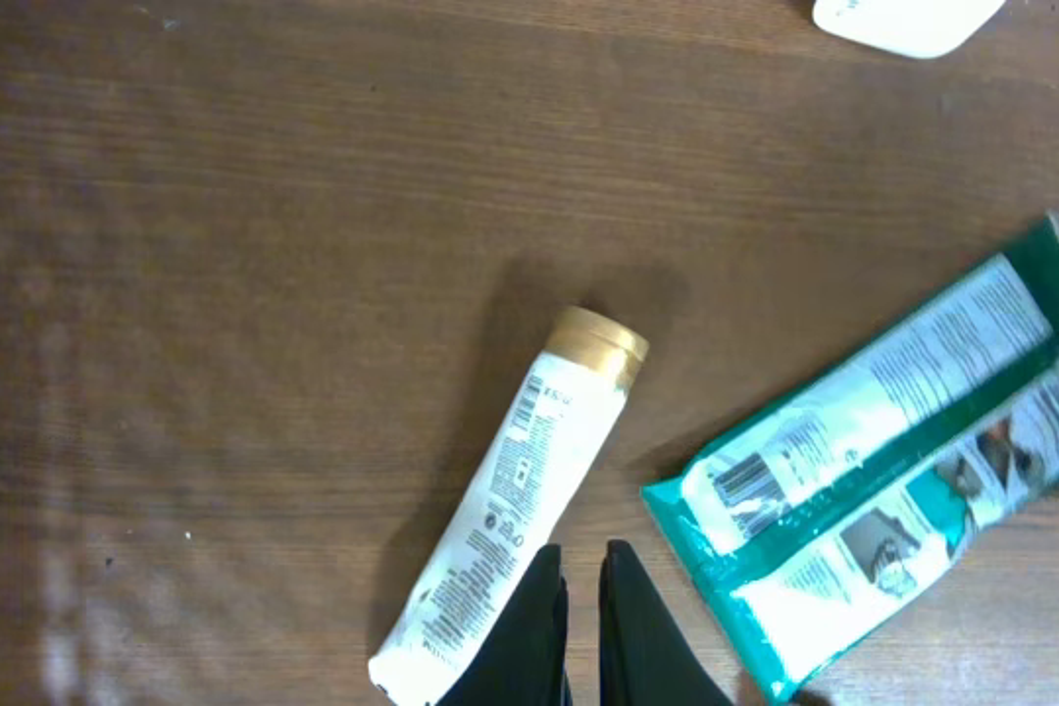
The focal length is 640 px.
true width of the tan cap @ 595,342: 2.4cm.
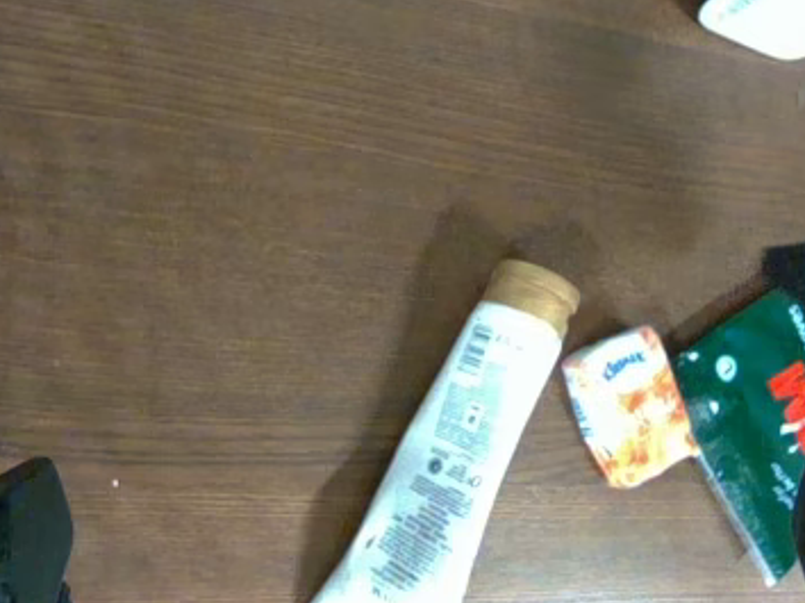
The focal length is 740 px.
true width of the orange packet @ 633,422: 5.4cm.
